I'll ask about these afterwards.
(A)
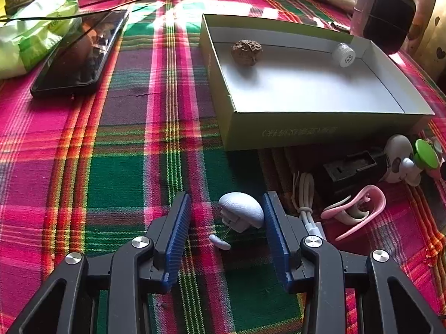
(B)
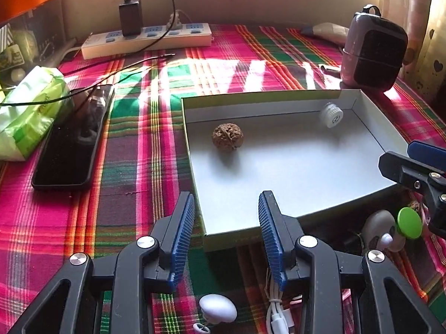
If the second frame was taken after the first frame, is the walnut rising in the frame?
No

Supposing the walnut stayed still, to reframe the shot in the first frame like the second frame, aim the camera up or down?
Up

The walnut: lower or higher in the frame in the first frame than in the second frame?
Higher

